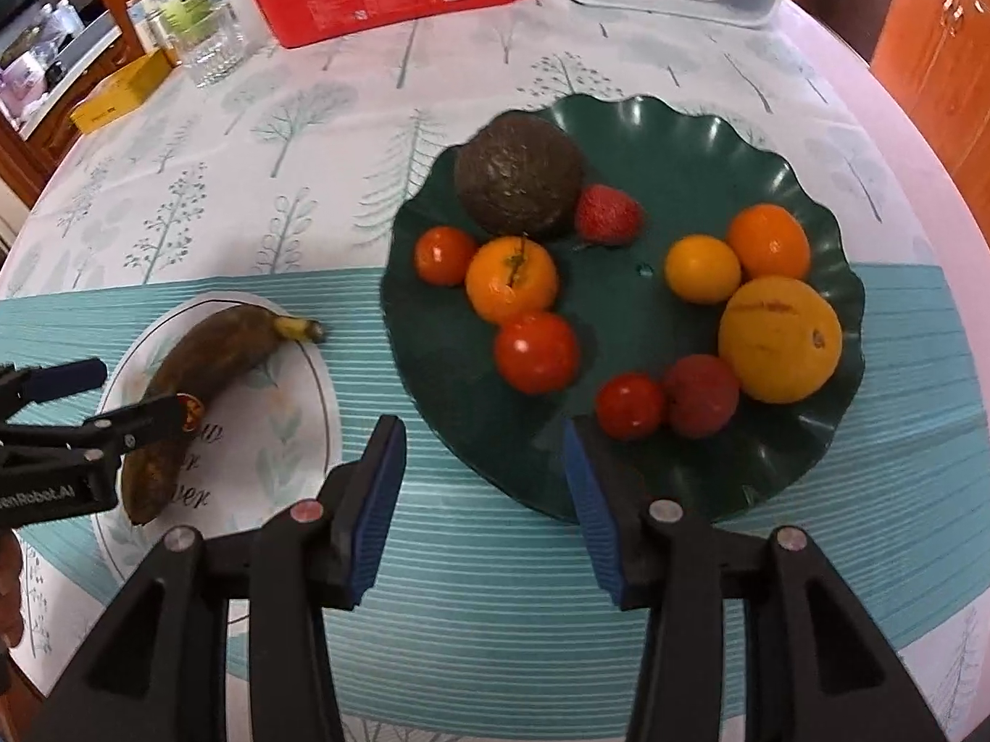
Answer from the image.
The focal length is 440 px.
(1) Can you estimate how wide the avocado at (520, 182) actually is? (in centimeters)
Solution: 6.2 centimeters.
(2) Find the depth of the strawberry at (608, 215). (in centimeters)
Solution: 19.4 centimeters.
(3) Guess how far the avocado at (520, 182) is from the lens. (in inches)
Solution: 7.3 inches.
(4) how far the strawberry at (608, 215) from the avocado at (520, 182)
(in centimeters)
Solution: 4.4 centimeters.
